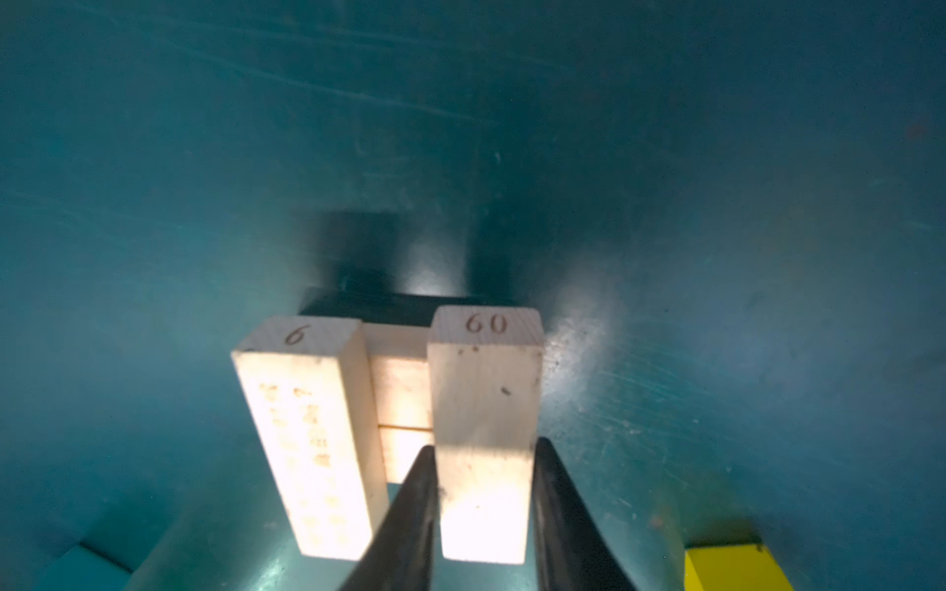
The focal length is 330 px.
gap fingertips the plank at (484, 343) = 4.5 centimetres
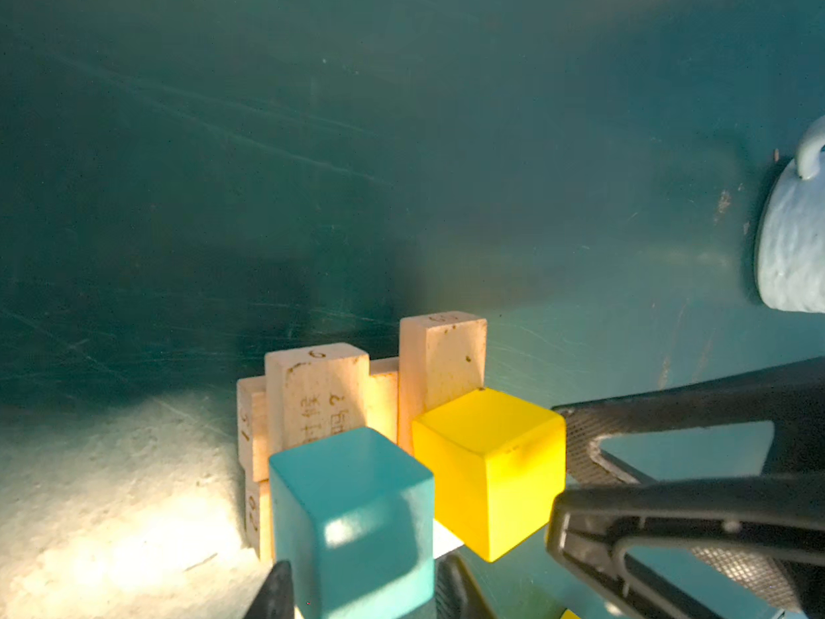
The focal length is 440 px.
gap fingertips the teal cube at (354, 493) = 1.7 centimetres
